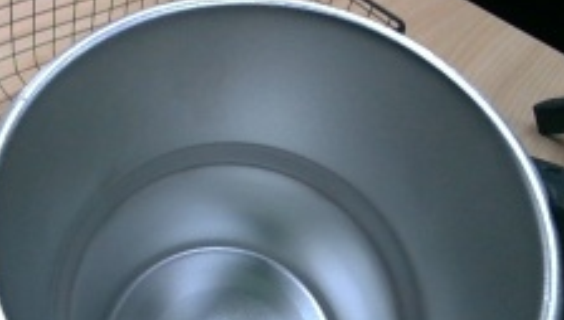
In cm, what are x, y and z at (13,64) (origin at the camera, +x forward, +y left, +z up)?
(32.9, 16.8, 6.0)

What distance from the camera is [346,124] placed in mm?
103

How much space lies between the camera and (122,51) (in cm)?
8.4

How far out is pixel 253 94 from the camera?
0.333ft

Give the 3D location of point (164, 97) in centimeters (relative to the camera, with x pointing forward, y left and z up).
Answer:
(9.5, 2.1, 1.1)

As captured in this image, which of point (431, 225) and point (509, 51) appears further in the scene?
point (509, 51)

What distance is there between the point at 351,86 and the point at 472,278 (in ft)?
0.123

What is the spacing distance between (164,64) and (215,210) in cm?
3.8

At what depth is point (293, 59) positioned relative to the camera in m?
0.097

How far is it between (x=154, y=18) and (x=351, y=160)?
4.5cm

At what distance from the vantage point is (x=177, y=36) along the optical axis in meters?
0.089

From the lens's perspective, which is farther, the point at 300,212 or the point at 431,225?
the point at 300,212

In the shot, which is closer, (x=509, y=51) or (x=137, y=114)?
(x=137, y=114)

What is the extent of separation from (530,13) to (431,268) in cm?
74.7

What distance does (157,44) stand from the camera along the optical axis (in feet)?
0.287

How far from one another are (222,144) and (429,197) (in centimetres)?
4.0

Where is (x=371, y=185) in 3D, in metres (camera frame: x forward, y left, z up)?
(0.106, -0.017, -0.005)

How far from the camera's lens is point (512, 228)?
0.267 ft

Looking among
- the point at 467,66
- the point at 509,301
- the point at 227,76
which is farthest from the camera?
the point at 467,66

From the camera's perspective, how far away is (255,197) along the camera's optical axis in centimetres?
11.7

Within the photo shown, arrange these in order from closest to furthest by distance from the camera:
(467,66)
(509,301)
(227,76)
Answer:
(509,301), (227,76), (467,66)

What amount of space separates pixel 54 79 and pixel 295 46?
4.1cm

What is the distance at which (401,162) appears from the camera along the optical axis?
100 millimetres
